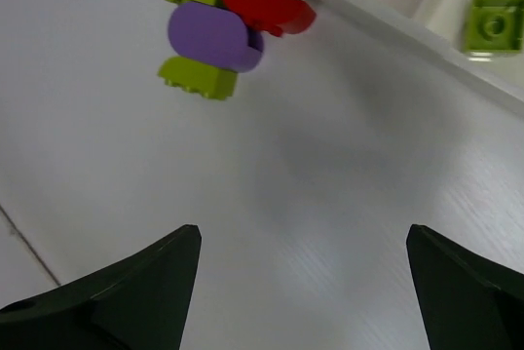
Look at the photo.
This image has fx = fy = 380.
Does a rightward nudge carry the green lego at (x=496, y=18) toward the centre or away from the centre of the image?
away from the centre
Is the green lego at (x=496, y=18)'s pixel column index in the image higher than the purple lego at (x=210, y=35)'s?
yes
